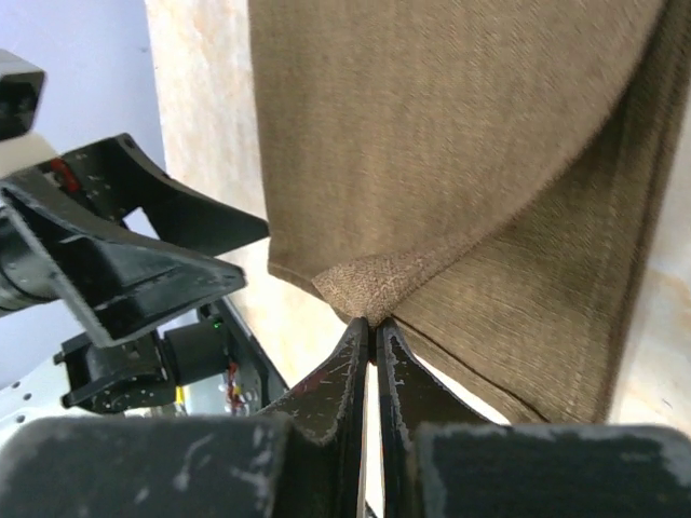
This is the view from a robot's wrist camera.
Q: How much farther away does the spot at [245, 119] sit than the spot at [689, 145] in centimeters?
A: 26.1 cm
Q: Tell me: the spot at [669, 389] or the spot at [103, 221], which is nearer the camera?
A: the spot at [669, 389]
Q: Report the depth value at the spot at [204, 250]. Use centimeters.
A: 34.8 cm
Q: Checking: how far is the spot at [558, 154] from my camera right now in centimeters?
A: 14.1 cm
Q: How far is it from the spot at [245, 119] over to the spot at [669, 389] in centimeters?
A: 33.3 cm
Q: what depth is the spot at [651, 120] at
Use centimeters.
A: 11.7 cm
